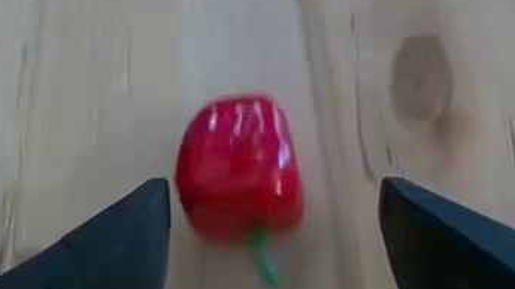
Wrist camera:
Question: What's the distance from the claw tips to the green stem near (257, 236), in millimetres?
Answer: 13 mm

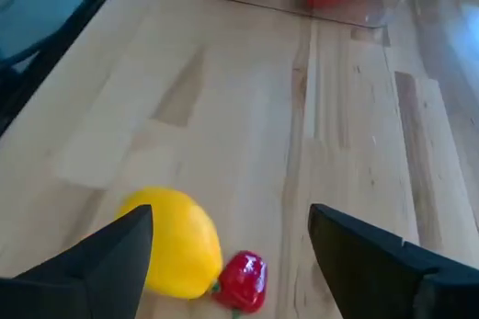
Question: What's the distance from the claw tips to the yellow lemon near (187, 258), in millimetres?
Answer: 52 mm

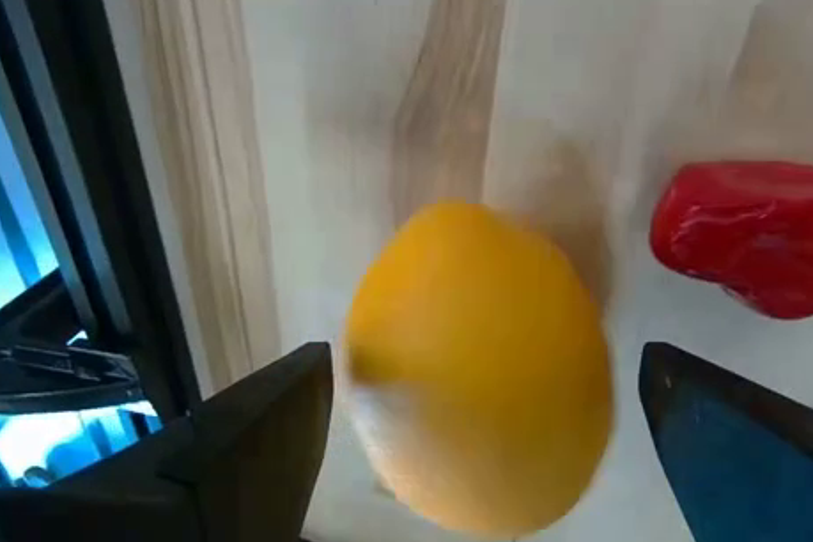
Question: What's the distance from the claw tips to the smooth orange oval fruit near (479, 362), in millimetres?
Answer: 17 mm

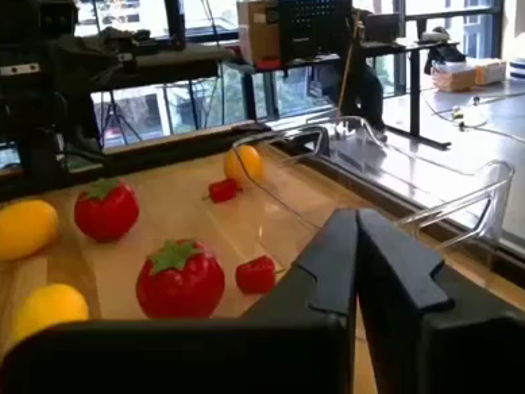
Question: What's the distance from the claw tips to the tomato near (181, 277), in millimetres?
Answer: 263 mm

